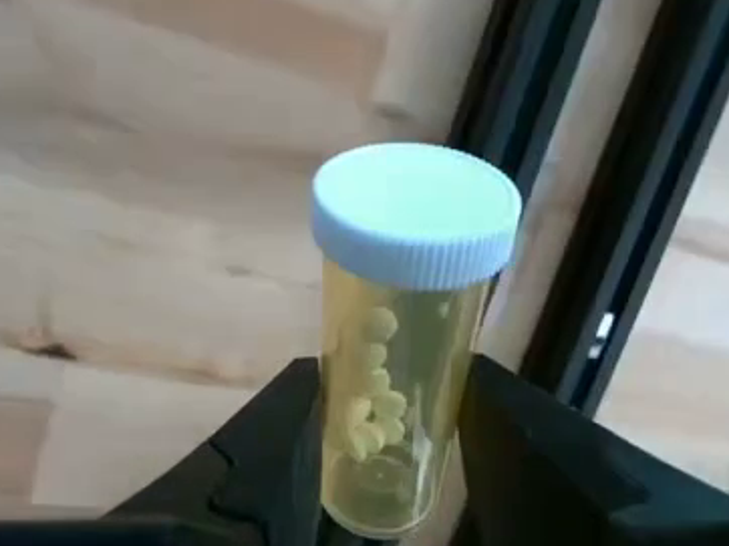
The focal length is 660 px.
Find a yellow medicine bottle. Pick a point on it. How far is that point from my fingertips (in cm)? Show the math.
Where the fingertips would meet: at (397, 381), depth ≈ 10.9 cm
Yellow medicine bottle: at (413, 202), depth ≈ 8.2 cm
Ahead = object depth − fingertip depth = 8.2 − 10.9 = -2.7 cm
Right of the fingertips ≈ -0.1 cm
Down from the fingertips ≈ -2.7 cm
Distance = √(ahead² + right² + down²) = √((-2.7)² + (-0.1)² + (-2.7)²) = 3.8 cm
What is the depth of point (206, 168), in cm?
17.2
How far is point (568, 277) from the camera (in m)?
0.216
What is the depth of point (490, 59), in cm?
18.0
